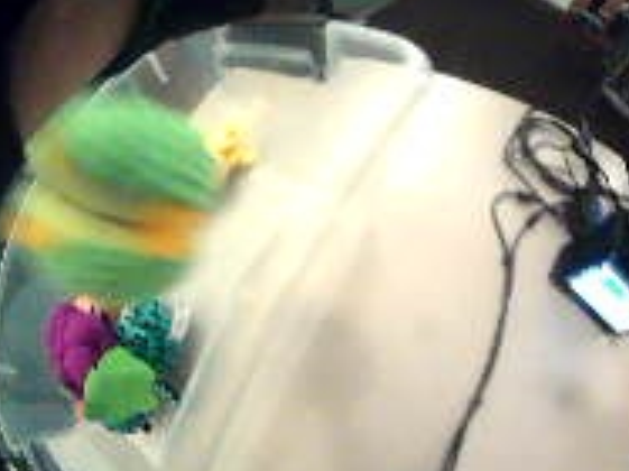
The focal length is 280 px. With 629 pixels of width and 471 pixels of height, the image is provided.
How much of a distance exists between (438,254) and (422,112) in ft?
0.803

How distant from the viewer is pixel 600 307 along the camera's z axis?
0.576 feet

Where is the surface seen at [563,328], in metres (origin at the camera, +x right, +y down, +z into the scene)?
(0.274, 0.098, 0.206)

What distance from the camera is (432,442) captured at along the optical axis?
0.634 feet

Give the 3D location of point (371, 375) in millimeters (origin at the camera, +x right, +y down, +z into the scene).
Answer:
(52, 135, 240)

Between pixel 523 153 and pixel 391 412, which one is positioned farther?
pixel 523 153

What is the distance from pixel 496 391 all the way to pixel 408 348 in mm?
104

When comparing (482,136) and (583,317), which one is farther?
(482,136)

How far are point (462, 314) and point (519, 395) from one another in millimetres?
111

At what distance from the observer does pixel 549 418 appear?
0.542 feet

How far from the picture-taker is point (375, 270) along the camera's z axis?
28.9cm

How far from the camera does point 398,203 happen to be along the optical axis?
1.054ft

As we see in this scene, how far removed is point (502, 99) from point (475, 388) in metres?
0.474

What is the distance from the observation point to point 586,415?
147mm

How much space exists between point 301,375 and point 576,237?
14.29 inches

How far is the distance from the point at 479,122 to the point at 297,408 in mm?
463

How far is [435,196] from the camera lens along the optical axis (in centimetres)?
31.5

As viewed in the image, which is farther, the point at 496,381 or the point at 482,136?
the point at 482,136

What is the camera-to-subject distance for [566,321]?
20.8cm

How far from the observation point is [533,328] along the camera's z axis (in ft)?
0.716

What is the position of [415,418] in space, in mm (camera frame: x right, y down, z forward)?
(89, 173, 208)
